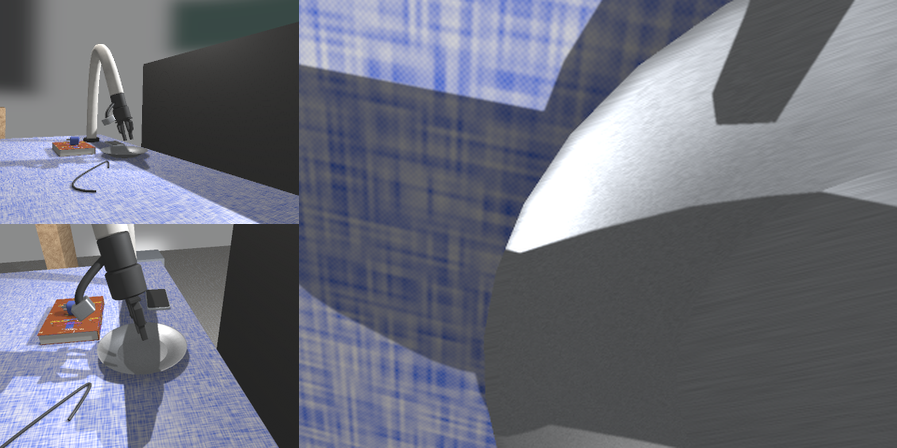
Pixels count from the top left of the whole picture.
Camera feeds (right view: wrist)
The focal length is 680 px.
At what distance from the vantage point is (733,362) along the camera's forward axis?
6.21 inches

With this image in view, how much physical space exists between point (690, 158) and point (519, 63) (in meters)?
0.04

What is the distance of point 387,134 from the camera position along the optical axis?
15.6 centimetres

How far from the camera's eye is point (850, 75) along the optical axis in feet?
0.39

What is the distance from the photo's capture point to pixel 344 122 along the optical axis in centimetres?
15.8

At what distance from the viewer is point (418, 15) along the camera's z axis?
0.14 m

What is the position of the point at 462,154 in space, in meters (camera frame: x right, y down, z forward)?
(-0.031, -0.016, 0.155)

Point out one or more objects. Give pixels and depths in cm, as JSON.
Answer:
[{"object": "plate", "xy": [817, 298], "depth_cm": 14.7}]

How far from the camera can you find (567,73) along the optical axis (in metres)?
0.14

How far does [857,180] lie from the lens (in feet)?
0.44

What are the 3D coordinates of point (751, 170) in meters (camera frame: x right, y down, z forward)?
(0.030, -0.010, 0.133)

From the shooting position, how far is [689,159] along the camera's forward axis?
0.13m
